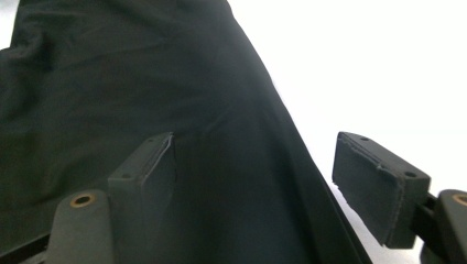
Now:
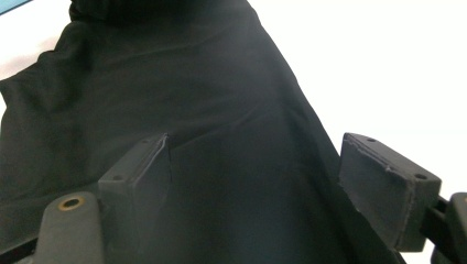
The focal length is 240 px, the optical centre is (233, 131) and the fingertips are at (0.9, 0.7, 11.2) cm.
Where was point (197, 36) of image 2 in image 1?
[167, 32]
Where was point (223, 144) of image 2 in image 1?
[197, 150]
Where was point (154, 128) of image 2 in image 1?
[121, 134]
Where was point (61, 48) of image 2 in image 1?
[17, 46]
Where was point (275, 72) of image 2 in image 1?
[249, 70]
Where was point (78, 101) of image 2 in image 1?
[36, 106]
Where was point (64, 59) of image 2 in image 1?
[21, 58]
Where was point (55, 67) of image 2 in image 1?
[10, 67]
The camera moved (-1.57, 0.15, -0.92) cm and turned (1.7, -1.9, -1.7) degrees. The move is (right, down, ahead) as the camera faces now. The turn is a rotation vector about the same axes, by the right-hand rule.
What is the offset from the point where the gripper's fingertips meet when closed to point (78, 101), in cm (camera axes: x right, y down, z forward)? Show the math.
Same point in image 1: (36, 106)
Lens distortion: small
With the camera's turn undone = (36, 106) rotated by (-1.7, 1.9, 1.7) degrees = (50, 108)
Shift in x = 50 - 78 = -28 px
Pixels from centre = 50 - 233 = -183 px
Depth = (focal length * move right - pixels from centre * move ahead) / shift = (240 * (-1.57) - (-183) * (-0.92)) / (-28) = (-376.8 - 168.36) / (-28) = -545.16 / (-28) = 19.5 cm
Right of the camera = (x - centre x) * depth / focal length = (78 - 233) * 19.5 / 240 = -12.6 cm
Down from the camera = (y - centre y) * depth / focal length = (101 - 131) * 19.5 / 240 = -2.4 cm
Offset = (right, down, depth) - fingertips = (-12.6, -2.4, 19.5) - (0.9, 0.7, 11.2) = (-13.5, -3.1, 8.3) cm
Would closing now pinch that exact spot? no
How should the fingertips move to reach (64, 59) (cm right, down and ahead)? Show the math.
Same point in image 1: (21, 58)
Lens distortion: small
With the camera's turn undone = (21, 58) rotated by (-1.7, 1.9, 1.7) degrees = (39, 62)
Shift in x = 39 - 64 = -25 px
Pixels from centre = 39 - 233 = -194 px
Depth = (focal length * move right - pixels from centre * move ahead) / shift = (240 * (-1.57) - (-194) * (-0.92)) / (-25) = (-376.8 - 178.48) / (-25) = -555.28 / (-25) = 22.2 cm
Right of the camera: about -15.8 cm
Down from the camera: about -6.7 cm
Offset = (right, down, depth) - fingertips = (-15.8, -6.7, 22.2) - (0.9, 0.7, 11.2) = (-16.7, -7.4, 11.0) cm
Would closing now pinch that exact spot? no
